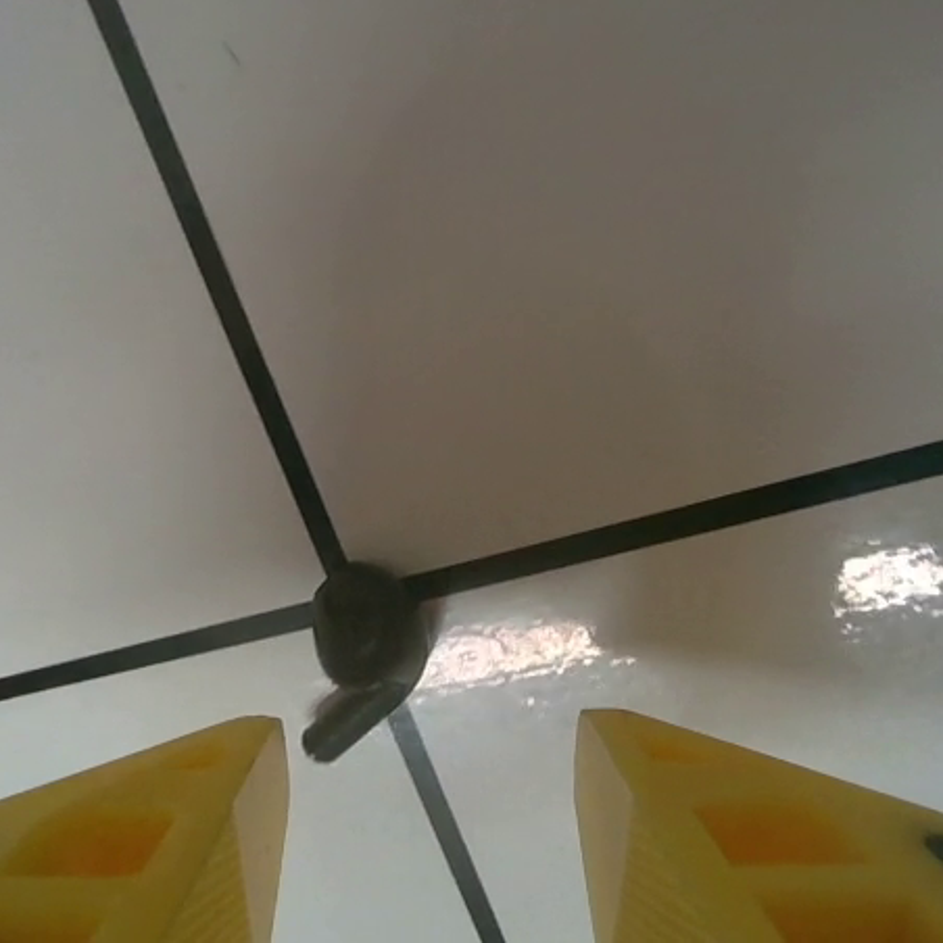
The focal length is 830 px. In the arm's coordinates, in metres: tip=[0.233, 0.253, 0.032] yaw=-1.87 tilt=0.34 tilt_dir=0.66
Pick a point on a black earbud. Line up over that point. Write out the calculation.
Black earbud: pixel (364, 641)
Going straight down, the gripper lands at: (470, 666)
Gap right in the picture ≈ -0.012 m
Gap up in the picture ≈ 0.007 m
Picture right, in the arm's axes = (cos(yaw), sin(yaw)) = (cos(-1.87), sin(-1.87)) = (-0.295, -0.956)
Picture up, in the arm's axes = (-sin(yaw), cos(yaw)) = (0.956, -0.295)
Move = gap right × picture right + gap up × picture up = -0.012 × (-0.295, -0.956) + 0.007 × (0.956, -0.295) = (0.010, 0.009) m
Goal = tip + move = (0.233, 0.253) + (0.010, 0.009) = (0.243, 0.262) m
Distance to move = √(0.010² + 0.009²) = 0.013 m
Already lined up (within 0.02 m)? 0.013 < 0.02, so yes
